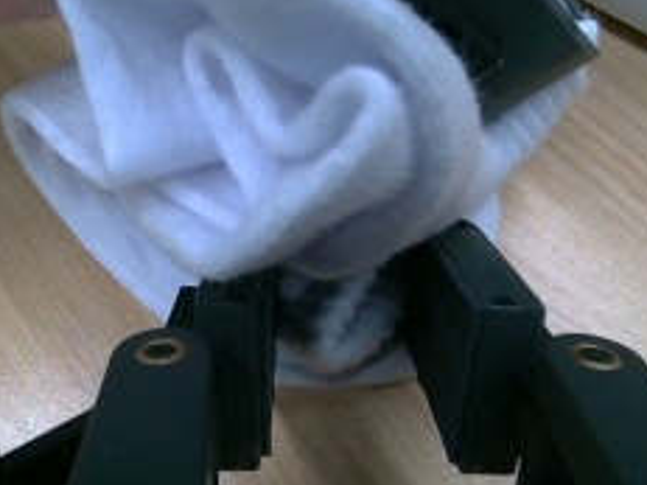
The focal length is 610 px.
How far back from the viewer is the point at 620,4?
138 mm

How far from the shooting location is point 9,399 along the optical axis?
109 millimetres

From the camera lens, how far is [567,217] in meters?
0.125

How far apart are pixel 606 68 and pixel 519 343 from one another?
97mm

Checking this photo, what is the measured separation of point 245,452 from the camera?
77 mm

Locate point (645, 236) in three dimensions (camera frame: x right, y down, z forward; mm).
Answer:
(64, -1, 123)

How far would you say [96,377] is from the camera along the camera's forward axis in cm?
11.1

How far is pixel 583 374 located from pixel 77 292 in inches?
3.66

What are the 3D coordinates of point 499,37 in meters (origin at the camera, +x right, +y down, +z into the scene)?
(0.023, -0.026, 0.079)

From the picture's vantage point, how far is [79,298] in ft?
0.387

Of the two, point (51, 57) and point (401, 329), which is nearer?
point (401, 329)

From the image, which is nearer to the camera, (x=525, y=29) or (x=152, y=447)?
(x=152, y=447)

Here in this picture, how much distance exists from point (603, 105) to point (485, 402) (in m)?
0.091

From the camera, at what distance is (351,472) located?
0.341 ft

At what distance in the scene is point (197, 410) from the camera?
60 millimetres

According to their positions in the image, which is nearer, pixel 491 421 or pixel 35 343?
pixel 491 421
